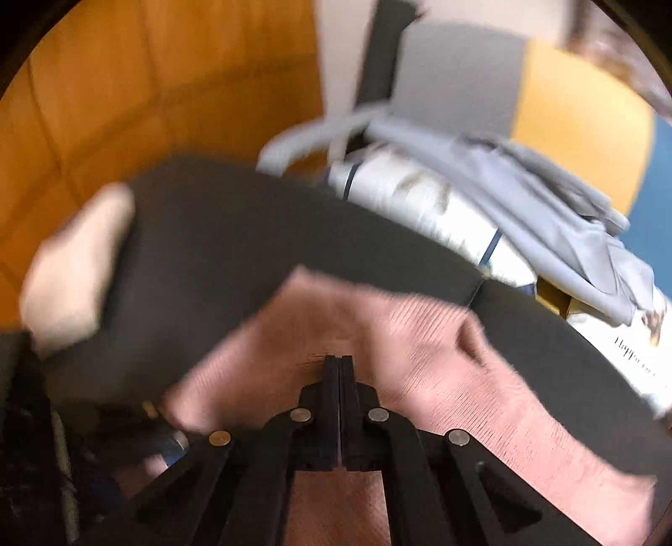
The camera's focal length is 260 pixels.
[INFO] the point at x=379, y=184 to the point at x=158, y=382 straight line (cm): 49.2
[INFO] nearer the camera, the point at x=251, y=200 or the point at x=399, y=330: point at x=399, y=330
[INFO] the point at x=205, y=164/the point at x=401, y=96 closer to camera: point at x=205, y=164
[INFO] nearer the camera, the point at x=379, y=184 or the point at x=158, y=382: point at x=158, y=382
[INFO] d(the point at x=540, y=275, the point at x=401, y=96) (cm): 63.0
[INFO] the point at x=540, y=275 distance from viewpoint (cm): 36.7
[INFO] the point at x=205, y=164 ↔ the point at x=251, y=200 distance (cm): 23.5
